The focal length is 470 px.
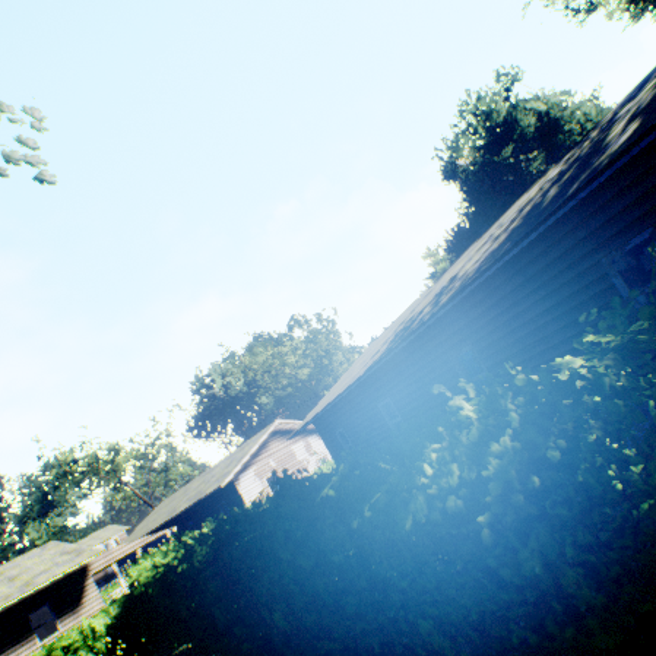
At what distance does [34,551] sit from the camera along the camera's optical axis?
2887cm

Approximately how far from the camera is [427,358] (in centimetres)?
1287

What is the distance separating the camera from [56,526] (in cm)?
8145

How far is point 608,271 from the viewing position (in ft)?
24.8

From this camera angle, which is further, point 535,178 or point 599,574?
point 535,178

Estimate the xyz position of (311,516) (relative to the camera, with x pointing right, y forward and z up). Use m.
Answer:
(-0.14, 4.75, -1.96)

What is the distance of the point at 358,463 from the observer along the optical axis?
3.75m

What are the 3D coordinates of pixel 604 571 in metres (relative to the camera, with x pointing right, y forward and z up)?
(1.48, 2.28, -1.30)

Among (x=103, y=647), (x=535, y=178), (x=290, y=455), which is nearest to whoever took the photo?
(x=103, y=647)

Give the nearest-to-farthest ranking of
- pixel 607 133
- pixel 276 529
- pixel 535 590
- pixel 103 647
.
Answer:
pixel 535 590
pixel 276 529
pixel 607 133
pixel 103 647

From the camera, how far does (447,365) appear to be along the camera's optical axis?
40.0ft

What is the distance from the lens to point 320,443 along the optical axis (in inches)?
1453

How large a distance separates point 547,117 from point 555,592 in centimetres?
7178

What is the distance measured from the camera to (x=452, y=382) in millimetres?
12286

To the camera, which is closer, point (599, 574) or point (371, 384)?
point (599, 574)

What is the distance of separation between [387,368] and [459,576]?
11678mm

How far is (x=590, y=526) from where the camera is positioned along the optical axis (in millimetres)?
2247

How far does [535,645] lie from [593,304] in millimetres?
6763

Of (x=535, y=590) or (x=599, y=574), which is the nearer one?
(x=599, y=574)

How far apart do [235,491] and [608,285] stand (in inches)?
1107

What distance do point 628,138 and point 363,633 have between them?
6.85 meters

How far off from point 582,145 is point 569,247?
4.27 metres

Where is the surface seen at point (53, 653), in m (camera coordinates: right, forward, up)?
(-8.60, 15.12, -10.37)
